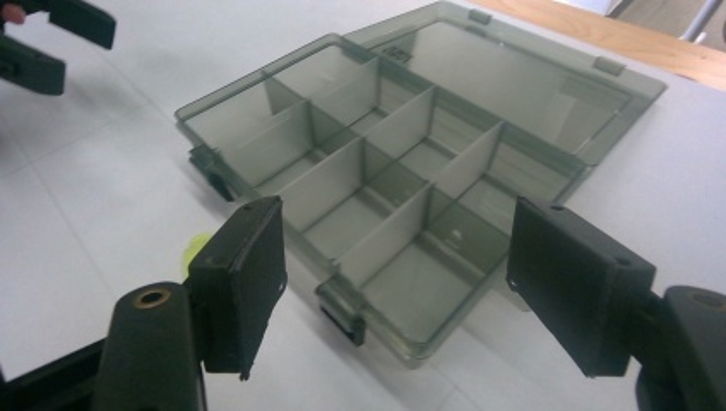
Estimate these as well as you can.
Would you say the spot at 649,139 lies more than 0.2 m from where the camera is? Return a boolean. true
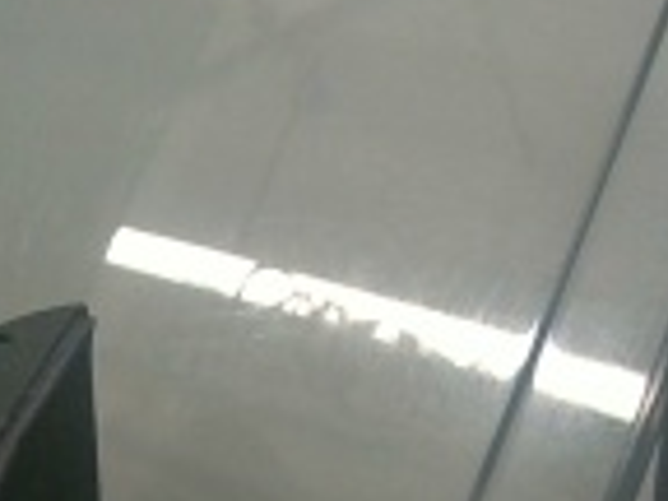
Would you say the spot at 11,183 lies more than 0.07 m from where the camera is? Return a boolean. true
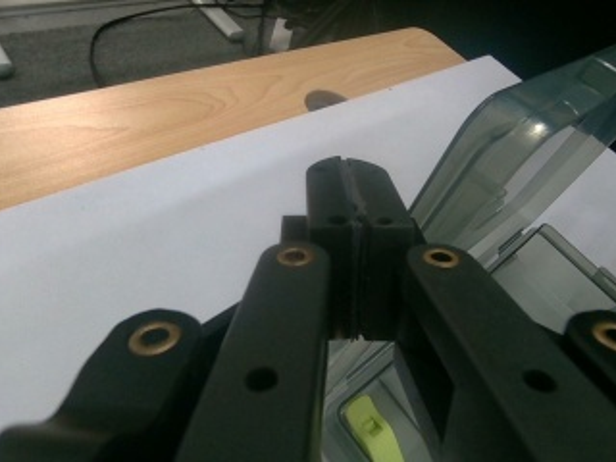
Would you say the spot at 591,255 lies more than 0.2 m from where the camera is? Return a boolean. true
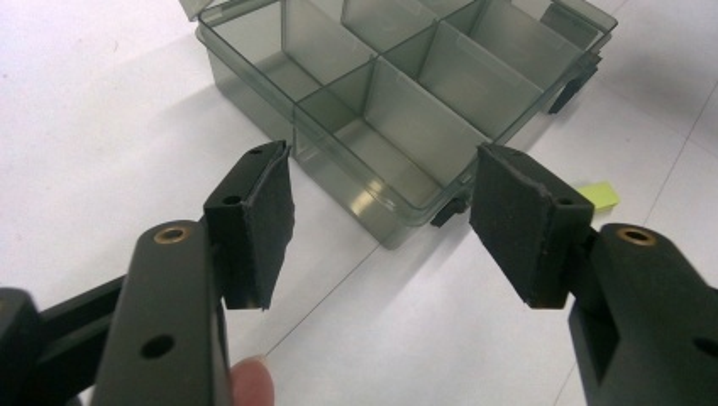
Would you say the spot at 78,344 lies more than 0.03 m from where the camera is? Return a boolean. true
